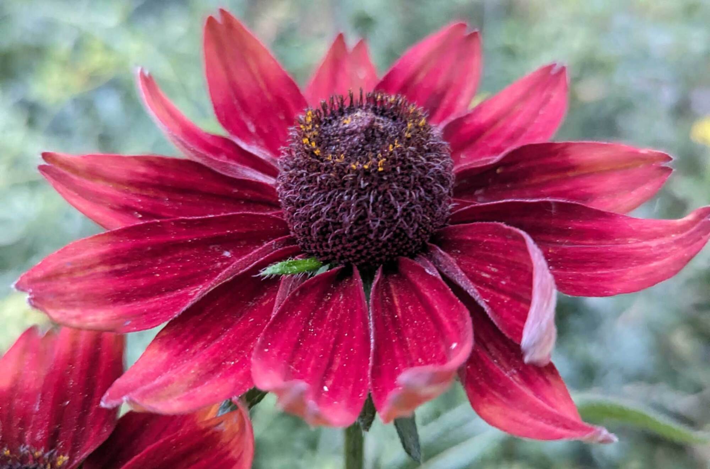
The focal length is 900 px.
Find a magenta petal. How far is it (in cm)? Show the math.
Position in the image: (147, 268)
Endpoints: (29, 300), (287, 230)
Size in pixels = sqrt((287 - 29)**2 + (300 - 230)**2) = 267 px
Actual size ~ 2.8 cm
Depth = focal length * actual size / size in pixels = 900 * 2.8 / 267 = 9.4 cm
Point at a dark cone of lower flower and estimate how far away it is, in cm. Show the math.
Position in the image: (365, 180)
Endpoints: (288, 222), (441, 138)
Size in pixels = sqrt((441 - 288)**2 + (222 - 138)**2) = 175 px
Actual size ~ 2.0 cm
Depth = focal length * actual size / size in pixels = 900 * 2.0 / 175 = 10.3 cm
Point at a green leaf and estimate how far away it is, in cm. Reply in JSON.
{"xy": [292, 267], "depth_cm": 9.6}
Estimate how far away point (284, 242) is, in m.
0.10
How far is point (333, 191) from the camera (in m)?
0.10
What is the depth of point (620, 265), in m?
0.09
